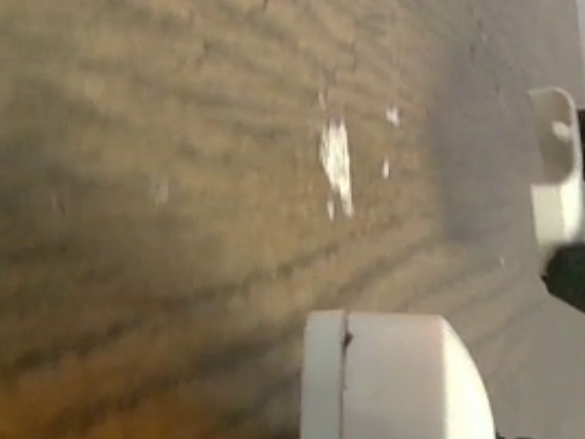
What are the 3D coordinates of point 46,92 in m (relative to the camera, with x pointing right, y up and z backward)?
(-0.027, 0.014, -0.099)

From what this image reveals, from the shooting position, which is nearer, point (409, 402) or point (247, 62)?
point (409, 402)

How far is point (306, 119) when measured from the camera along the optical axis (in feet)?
0.543

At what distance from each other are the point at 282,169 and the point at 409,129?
82mm

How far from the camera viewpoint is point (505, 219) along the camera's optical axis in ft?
1.147

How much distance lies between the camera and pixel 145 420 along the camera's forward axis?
0.113 meters

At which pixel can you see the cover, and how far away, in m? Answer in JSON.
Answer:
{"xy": [557, 156], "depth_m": 0.232}

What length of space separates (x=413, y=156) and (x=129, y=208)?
0.132 m

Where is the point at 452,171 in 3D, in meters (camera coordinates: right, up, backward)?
(0.052, 0.015, -0.270)

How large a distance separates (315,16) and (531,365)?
0.256 metres

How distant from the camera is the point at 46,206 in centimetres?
9.8

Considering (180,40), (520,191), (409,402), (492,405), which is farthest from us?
(520,191)

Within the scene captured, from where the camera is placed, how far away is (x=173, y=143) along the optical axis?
122mm

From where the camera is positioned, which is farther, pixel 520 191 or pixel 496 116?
pixel 520 191

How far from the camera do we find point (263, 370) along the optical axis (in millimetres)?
142

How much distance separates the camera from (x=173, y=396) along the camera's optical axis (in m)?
0.119

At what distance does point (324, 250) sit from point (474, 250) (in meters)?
0.136

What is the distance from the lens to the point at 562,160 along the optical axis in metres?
0.231
